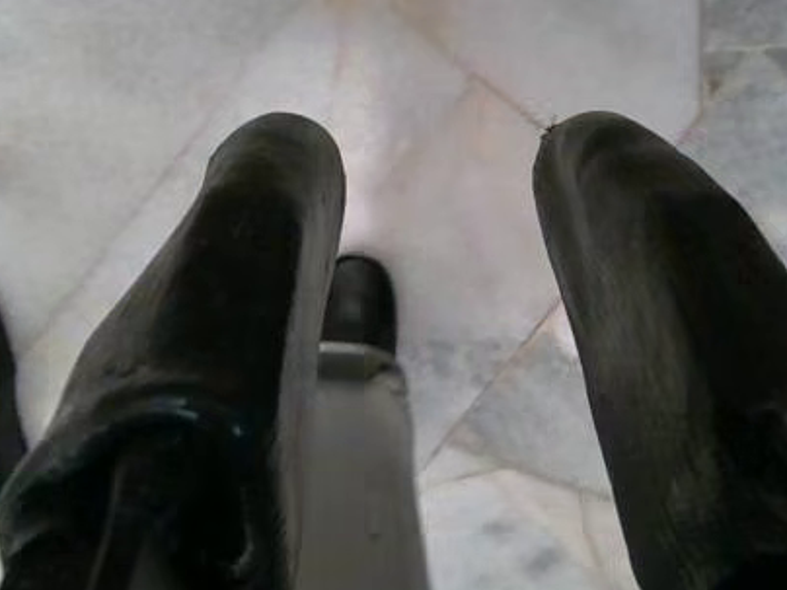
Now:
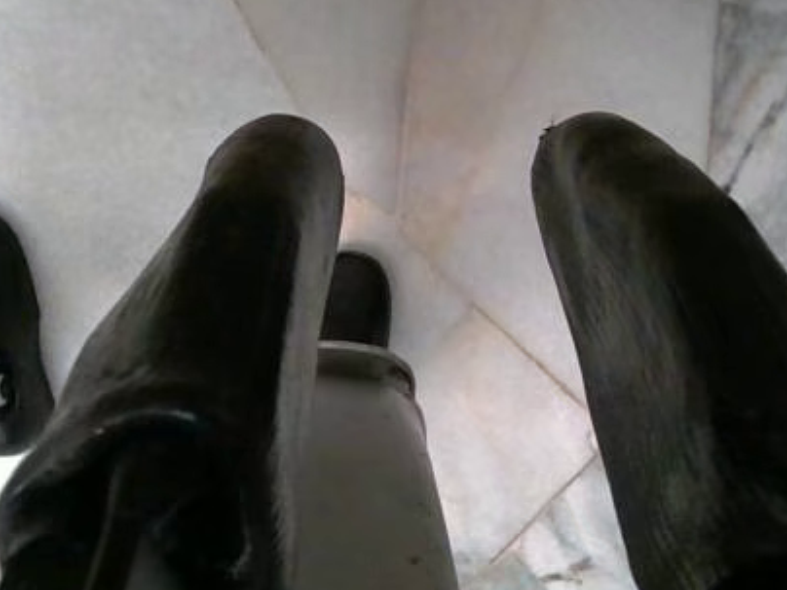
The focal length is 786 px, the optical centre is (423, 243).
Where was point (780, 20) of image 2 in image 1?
out of view
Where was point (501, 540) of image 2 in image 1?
[528, 318]
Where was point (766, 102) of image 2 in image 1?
out of view
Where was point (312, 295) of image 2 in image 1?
on the gripper
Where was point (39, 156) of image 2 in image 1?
out of view
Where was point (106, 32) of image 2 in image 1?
out of view
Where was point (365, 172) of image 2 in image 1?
out of view
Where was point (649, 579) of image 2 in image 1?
on the gripper
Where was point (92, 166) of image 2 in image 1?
out of view
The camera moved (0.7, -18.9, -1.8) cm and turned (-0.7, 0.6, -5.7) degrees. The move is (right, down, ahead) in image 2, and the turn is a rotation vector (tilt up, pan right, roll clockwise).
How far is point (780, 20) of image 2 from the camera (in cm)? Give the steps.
In image 1: out of view, so can't triangulate
Estimated depth ≈ 64.0 cm
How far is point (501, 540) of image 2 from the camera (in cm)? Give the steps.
In image 1: (528, 318)
Lens distortion: small
With the camera's turn undone = (528, 318) rotated by (0.7, -0.6, 5.7) degrees = (512, 318)
Disparity in y = 318 - 540 = -222 px
Pixels from centre = 318 - 243 = 75 px
Depth = (focal length × move down - pixels from centre × move ahead) / disparity = (786 × (-18.9) - 75 × (-1.8)) / (-222) = (-14855.4 - (-135)) / (-222) = -14720.4 / (-222) = 66.3 cm
